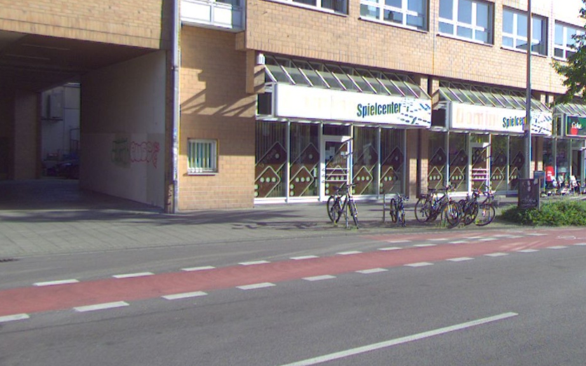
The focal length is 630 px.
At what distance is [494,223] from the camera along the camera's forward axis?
16844 millimetres

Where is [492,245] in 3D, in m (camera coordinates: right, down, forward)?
(3.93, 1.19, 12.06)

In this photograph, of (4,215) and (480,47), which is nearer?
(4,215)

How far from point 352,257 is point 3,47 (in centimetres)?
1364

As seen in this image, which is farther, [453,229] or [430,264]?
[453,229]

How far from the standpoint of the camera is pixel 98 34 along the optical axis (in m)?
16.8

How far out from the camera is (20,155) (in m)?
31.6

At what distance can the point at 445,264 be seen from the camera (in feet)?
31.8

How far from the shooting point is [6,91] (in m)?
30.9

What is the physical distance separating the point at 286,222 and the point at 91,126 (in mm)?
10407

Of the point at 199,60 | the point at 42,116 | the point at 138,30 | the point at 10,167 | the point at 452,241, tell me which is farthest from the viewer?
the point at 42,116

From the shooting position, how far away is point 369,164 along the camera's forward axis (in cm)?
2299

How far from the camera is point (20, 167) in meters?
31.6

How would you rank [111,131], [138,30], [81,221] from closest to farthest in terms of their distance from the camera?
[81,221], [138,30], [111,131]

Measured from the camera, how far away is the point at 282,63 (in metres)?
22.8

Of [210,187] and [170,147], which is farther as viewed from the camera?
[210,187]

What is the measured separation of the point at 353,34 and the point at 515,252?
474 inches

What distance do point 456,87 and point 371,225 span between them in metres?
10.8

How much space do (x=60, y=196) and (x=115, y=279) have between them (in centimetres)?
1284

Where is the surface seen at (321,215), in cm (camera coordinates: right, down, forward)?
(86, 88, 1790)

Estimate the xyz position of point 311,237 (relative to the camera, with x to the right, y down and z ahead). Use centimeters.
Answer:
(43, 114, 1387)

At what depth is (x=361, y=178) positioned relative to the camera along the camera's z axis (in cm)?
2288

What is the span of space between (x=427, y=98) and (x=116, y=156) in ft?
35.6
